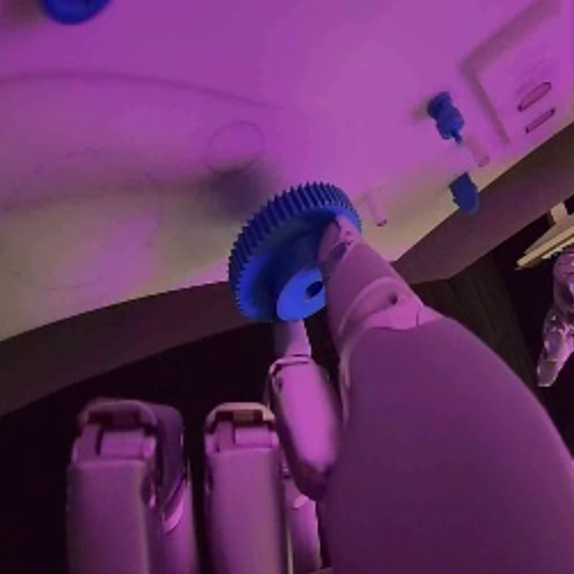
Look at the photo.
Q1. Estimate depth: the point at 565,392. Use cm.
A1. 196.8 centimetres

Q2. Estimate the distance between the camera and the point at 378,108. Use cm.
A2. 13.0 centimetres

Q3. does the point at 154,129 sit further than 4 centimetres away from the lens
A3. yes

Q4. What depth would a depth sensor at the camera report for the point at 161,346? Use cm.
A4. 23.9 centimetres

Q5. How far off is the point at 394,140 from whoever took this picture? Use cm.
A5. 15.4 centimetres

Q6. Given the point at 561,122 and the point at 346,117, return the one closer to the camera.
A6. the point at 346,117

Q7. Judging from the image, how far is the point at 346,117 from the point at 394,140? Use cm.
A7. 3.9 centimetres

